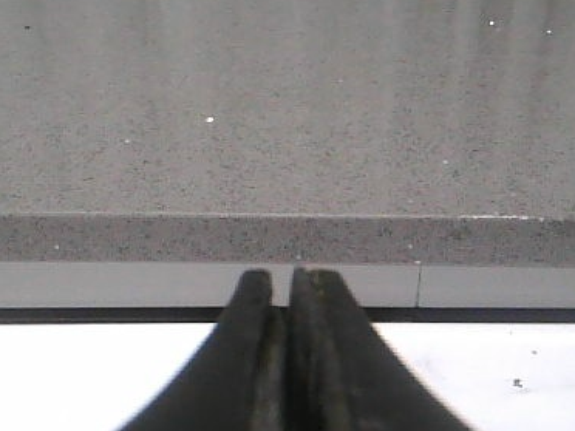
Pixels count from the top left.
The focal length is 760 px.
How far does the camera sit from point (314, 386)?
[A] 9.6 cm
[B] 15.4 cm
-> A
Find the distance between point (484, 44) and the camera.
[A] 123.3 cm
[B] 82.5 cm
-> B
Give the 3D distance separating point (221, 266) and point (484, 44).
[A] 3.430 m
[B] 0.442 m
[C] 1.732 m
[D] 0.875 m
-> B
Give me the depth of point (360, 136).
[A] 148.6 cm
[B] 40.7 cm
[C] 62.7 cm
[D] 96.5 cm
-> C
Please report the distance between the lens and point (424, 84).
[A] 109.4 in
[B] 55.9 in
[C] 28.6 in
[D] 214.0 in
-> C
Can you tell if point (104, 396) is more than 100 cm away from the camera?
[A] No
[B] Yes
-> A
